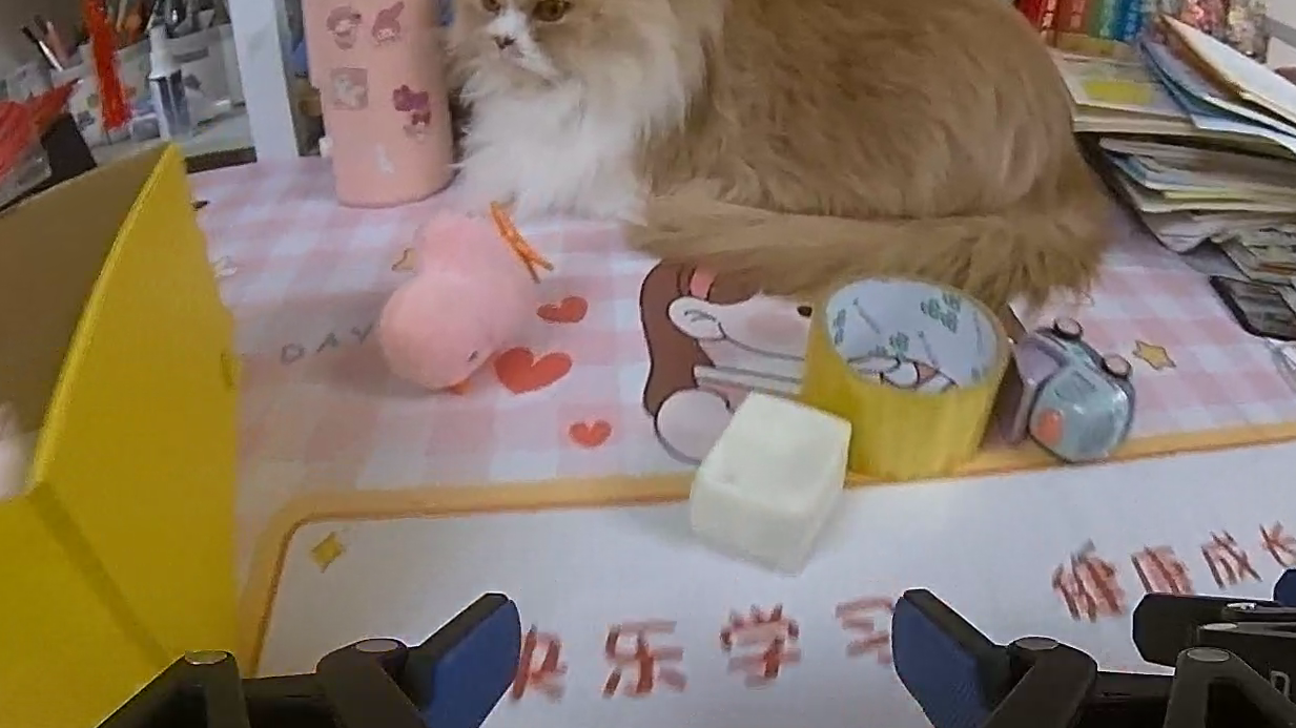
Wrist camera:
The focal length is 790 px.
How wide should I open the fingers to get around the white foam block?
A grasp on the white foam block requires a jaw opening of about 0.045 m.
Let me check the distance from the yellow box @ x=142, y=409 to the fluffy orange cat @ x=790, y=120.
From the yellow box @ x=142, y=409 to the fluffy orange cat @ x=790, y=120 it is 0.337 m.
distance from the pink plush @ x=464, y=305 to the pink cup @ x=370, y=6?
Measured point to point, the pink plush @ x=464, y=305 and the pink cup @ x=370, y=6 are 0.228 m apart.
